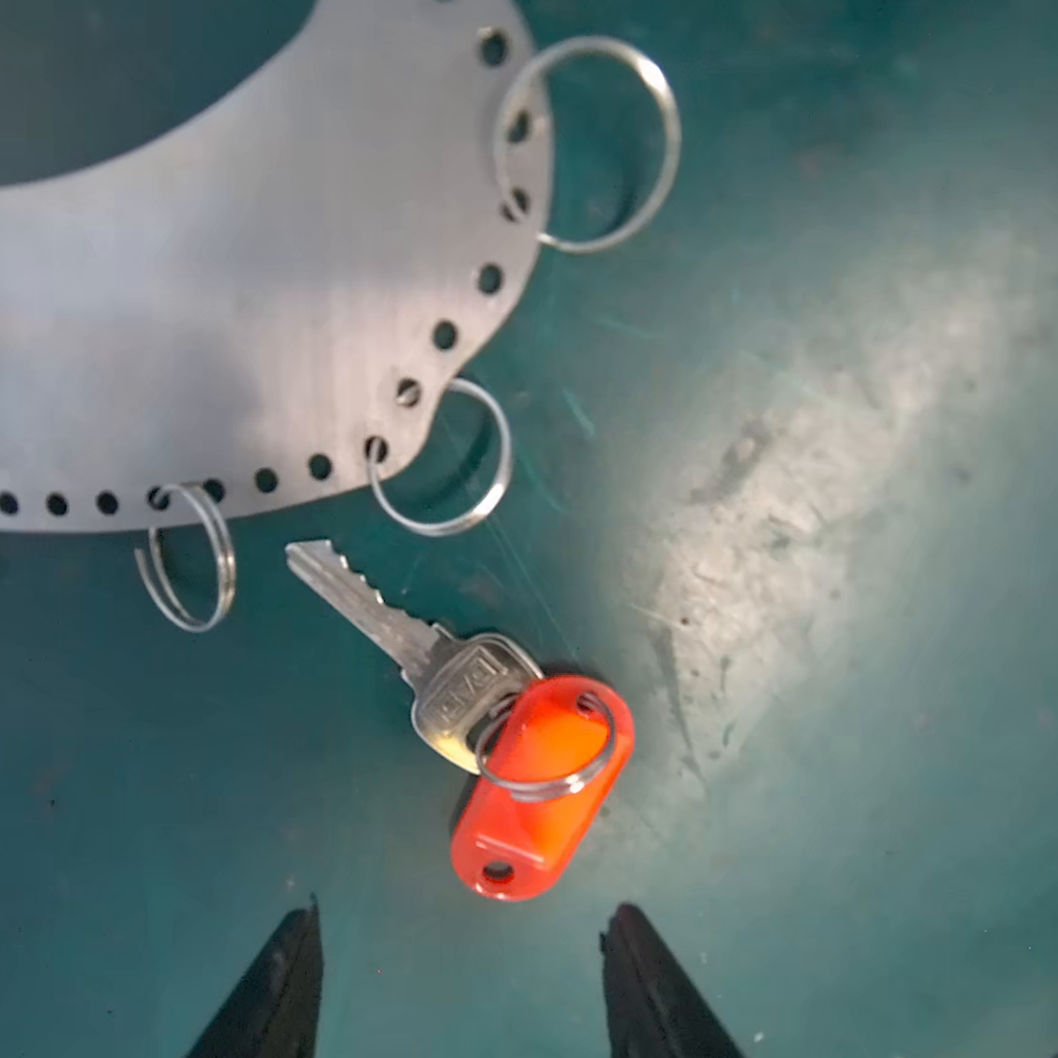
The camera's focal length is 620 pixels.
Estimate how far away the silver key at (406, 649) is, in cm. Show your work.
Physical size ≈ 4.2 cm
Edge pixels: (293, 572), (495, 710)
Size in pixels = √((495 - 293)² + (710 - 572)²) = 245 px
Depth = focal length · physical size / size in pixels = 620 · 4.2 / 245 = 10.6 cm
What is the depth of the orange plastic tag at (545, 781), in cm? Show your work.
Physical size ≈ 4.5 cm
Edge pixels: (486, 896), (597, 682)
Size in pixels = √((597 - 486)² + (896 - 682)²) = 241 px
Depth = focal length · physical size / size in pixels = 620 · 4.5 / 241 = 11.6 cm
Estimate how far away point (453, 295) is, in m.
0.10
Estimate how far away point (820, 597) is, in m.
0.10
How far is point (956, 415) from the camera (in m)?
0.09
